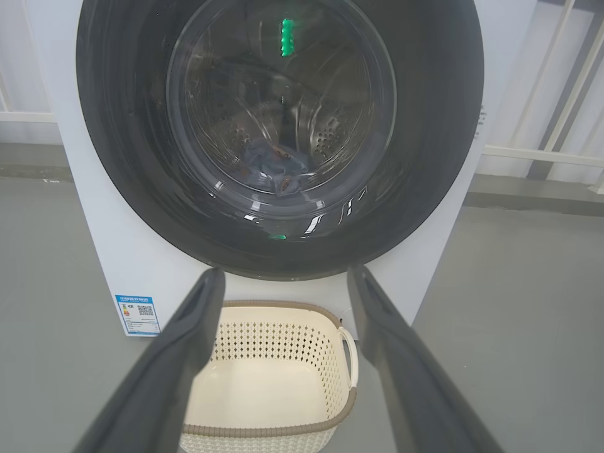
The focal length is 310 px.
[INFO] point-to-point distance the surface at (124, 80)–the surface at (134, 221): 8.1 in
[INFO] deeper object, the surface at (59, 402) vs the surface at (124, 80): The surface at (59, 402)
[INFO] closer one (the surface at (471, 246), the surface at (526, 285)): The surface at (526, 285)
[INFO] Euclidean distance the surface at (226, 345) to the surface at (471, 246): 34.8 in
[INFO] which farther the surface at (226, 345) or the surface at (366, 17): The surface at (226, 345)
